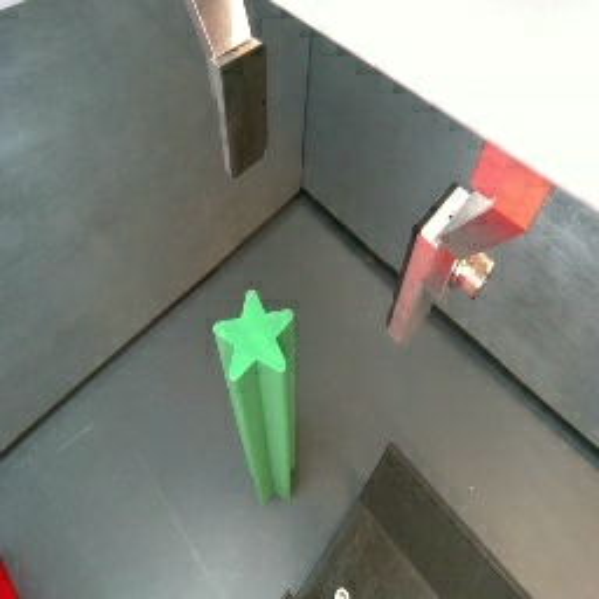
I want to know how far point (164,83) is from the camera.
Around 0.326m.

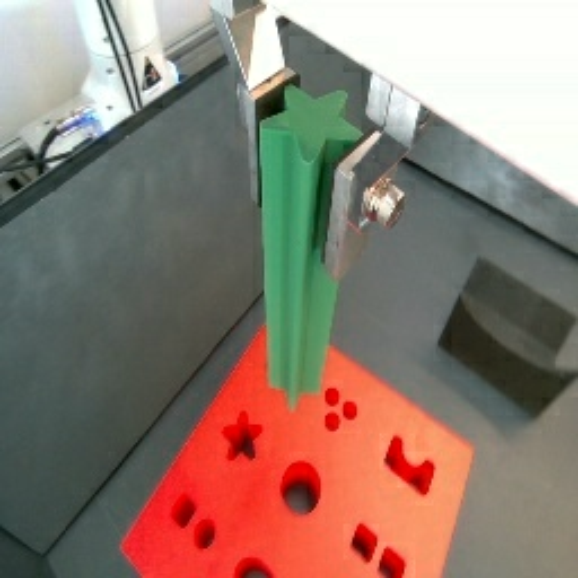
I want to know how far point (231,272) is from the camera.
Around 0.452m.

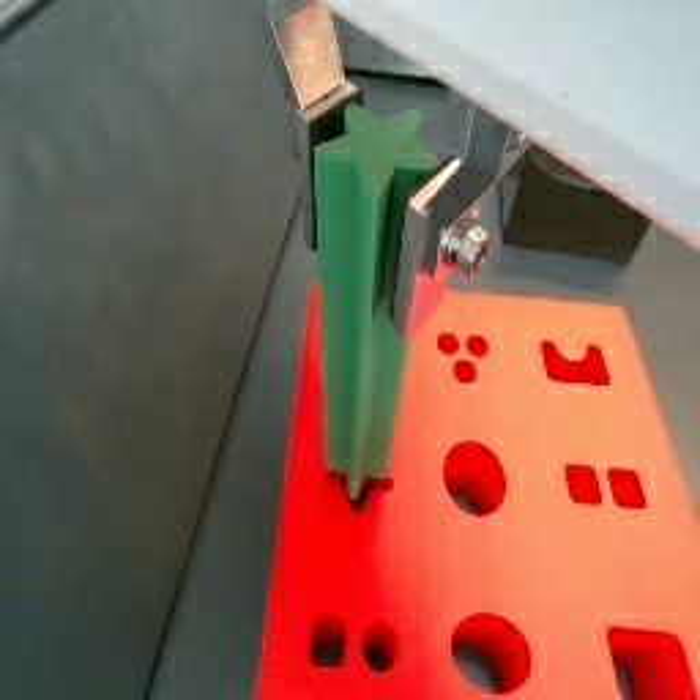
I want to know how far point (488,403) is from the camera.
Around 0.268m.

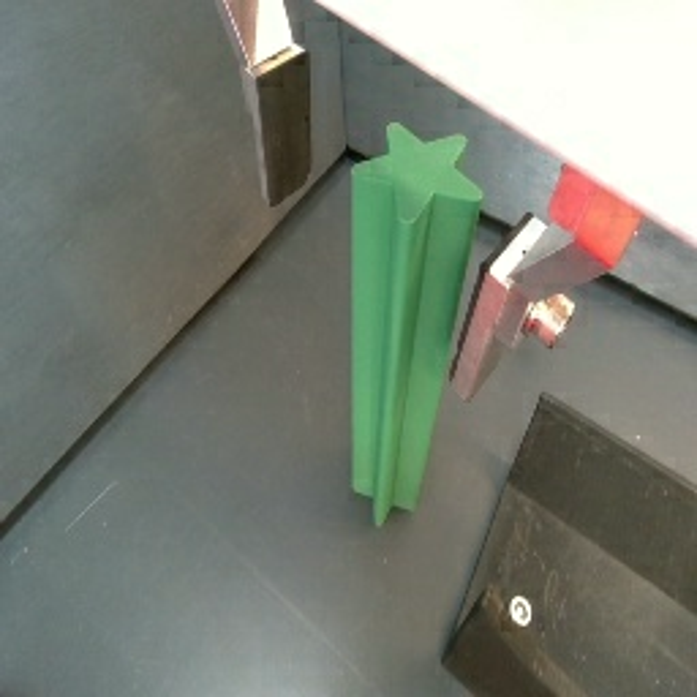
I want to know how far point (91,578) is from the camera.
Around 0.211m.

